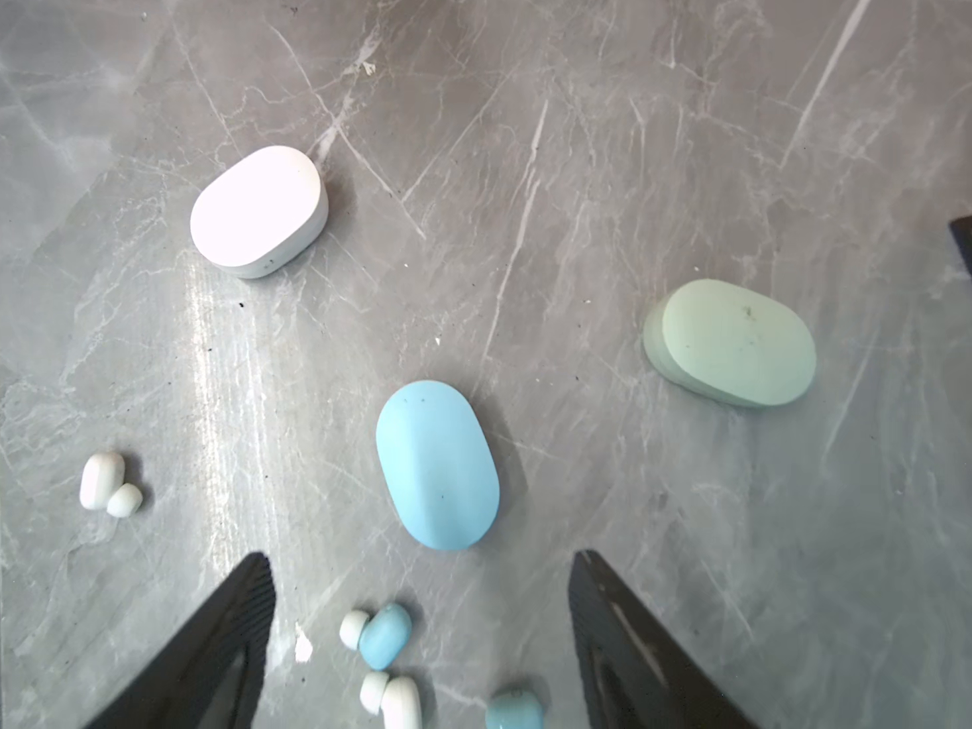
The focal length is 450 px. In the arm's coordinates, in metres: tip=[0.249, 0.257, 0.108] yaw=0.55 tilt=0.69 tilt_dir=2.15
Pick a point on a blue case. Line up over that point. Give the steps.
Blue case: at (436, 474)
Spot straight below the gripper: (420, 510)
Offset right in the picture: about 0.006 m
Offset up in the picture: about 0.012 m
Picture right, in the arm's axes = (cos(yaw), sin(yaw)) = (cos(0.55), sin(0.55)) = (0.853, 0.523)
Picture up, in the arm's axes = (-sin(yaw), cos(yaw)) = (-0.523, 0.853)
Move = offset right * picture right + offset up * picture up = 0.006 * (0.853, 0.523) + 0.012 * (-0.523, 0.853) = (-0.001, 0.013) m
Target = tip + move = (0.249, 0.257) + (-0.001, 0.013) = (0.248, 0.270) m
Distance to move = sqrt((-0.001)^2 + 0.013^2) = 0.013 m
Lined up before the move (within 0.02 m)? 0.013 < 0.02, so yes
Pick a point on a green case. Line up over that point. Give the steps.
Green case: at (733, 342)
Spot straight below the gripper: (420, 510)
Offset right in the picture: about 0.121 m
Offset up in the picture: about 0.057 m
Picture right, in the arm's axes = (cos(yaw), sin(yaw)) = (cos(0.55), sin(0.55)) = (0.853, 0.523)
Picture up, in the arm's axes = (-sin(yaw), cos(yaw)) = (-0.523, 0.853)
Move = offset right * picture right + offset up * picture up = 0.121 * (0.853, 0.523) + 0.057 * (-0.523, 0.853) = (0.073, 0.112) m
Target = tip + move = (0.249, 0.257) + (0.073, 0.112) = (0.322, 0.369) m
Distance to move = sqrt(0.073^2 + 0.112^2) = 0.134 m
Lined up before the move (within 0.02 m)? 0.134 >= 0.02, so no
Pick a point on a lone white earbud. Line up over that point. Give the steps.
Lone white earbud: at (100, 481)
Spot straight below the gripper: (420, 510)
Offset right in the picture: about -0.129 m
Offset up in the picture: about 0.008 m
Picture right, in the arm's axes = (cos(yaw), sin(yaw)) = (cos(0.55), sin(0.55)) = (0.853, 0.523)
Picture up, in the arm's axes = (-sin(yaw), cos(yaw)) = (-0.523, 0.853)
Move = offset right * picture right + offset up * picture up = -0.129 * (0.853, 0.523) + 0.008 * (-0.523, 0.853) = (-0.114, -0.061) m
Target = tip + move = (0.249, 0.257) + (-0.114, -0.061) = (0.135, 0.196) m
Distance to move = sqrt((-0.114)^2 + (-0.061)^2) = 0.129 m
Lined up before the move (within 0.02 m)? 0.129 >= 0.02, so no
